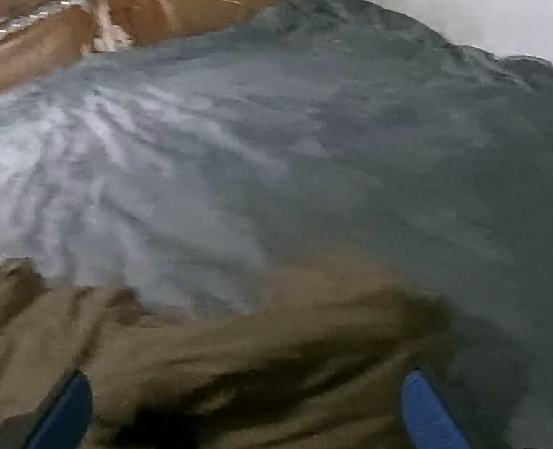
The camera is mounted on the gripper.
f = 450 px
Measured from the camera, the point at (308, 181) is 580 millimetres away.
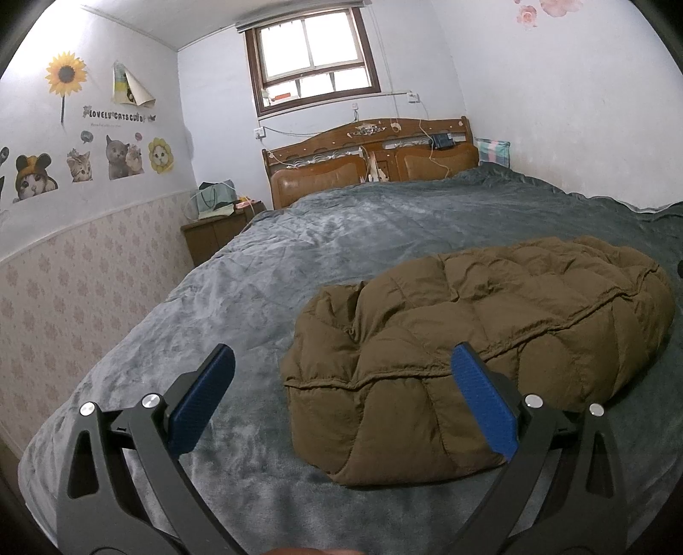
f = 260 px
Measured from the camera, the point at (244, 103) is 1806 millimetres away.
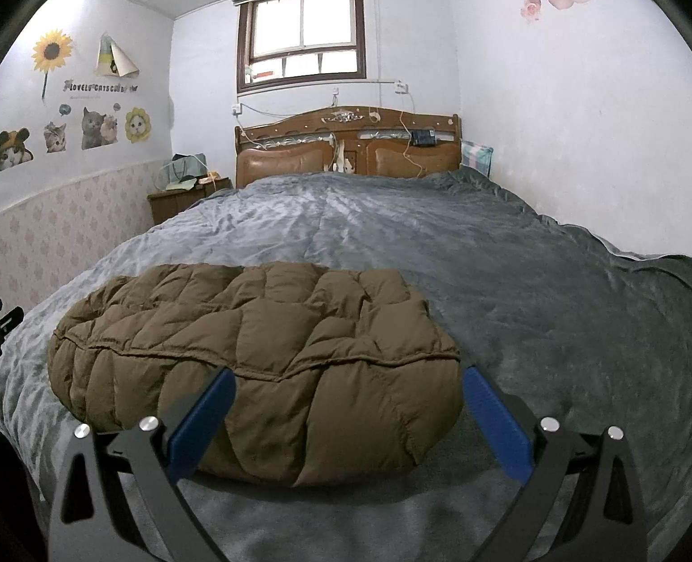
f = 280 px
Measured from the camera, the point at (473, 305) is 427 millimetres away.
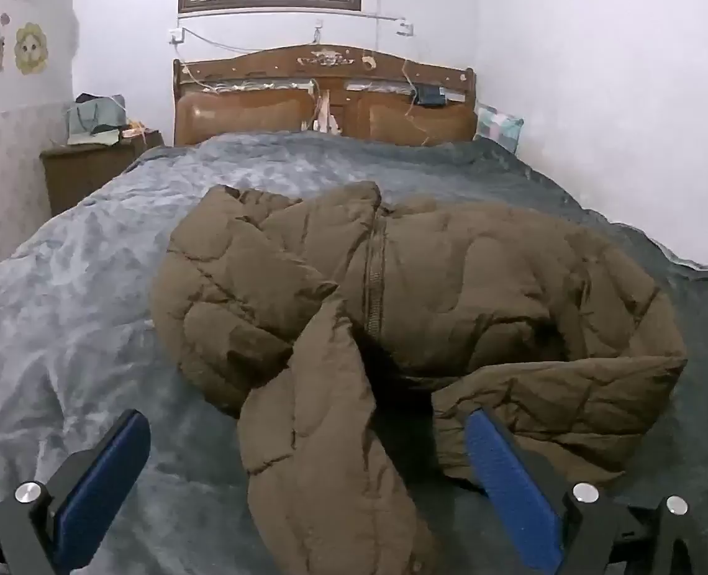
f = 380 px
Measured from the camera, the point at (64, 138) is 1714 millimetres away.
